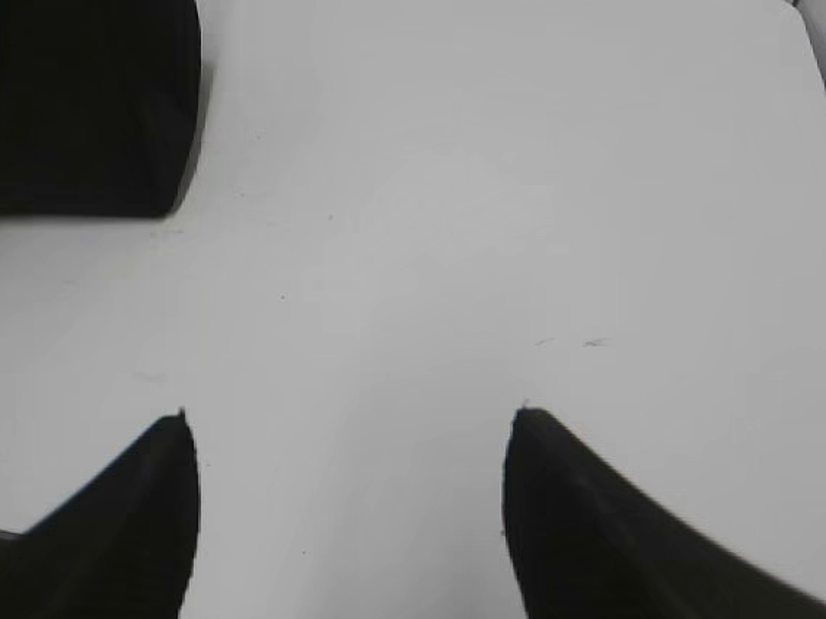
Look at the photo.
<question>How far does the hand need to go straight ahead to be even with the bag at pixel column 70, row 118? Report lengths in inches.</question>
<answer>11</answer>
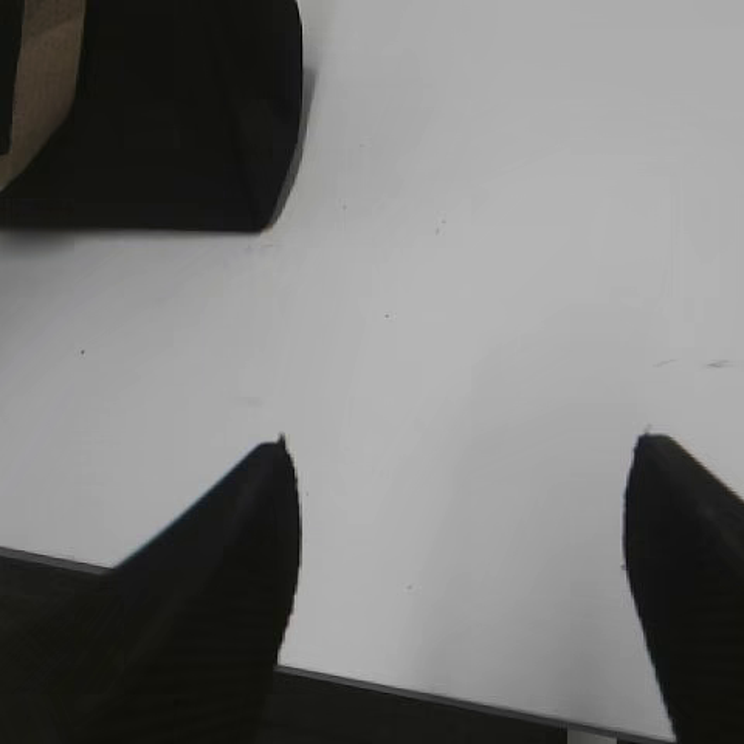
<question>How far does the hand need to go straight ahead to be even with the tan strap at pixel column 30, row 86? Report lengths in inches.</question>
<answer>11</answer>
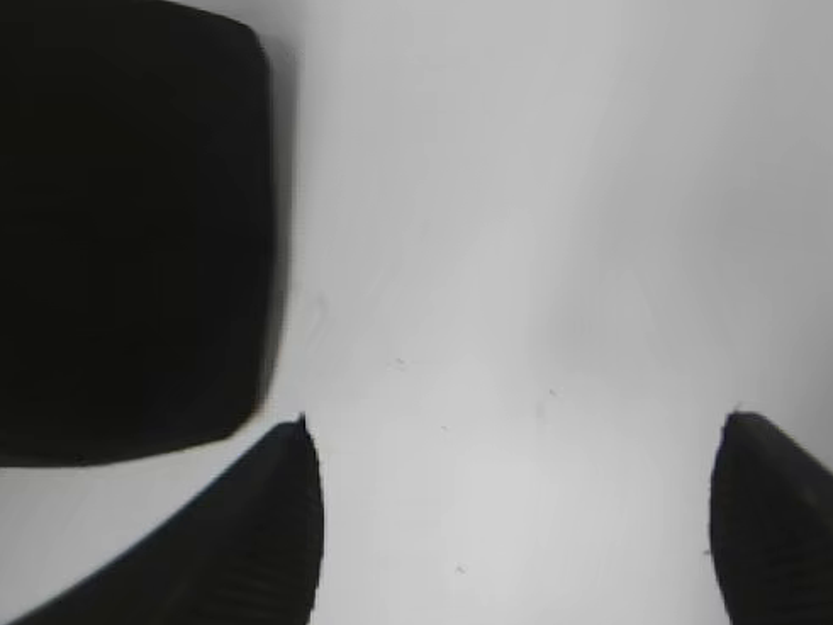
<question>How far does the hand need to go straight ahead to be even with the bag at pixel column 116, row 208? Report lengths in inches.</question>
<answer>5</answer>
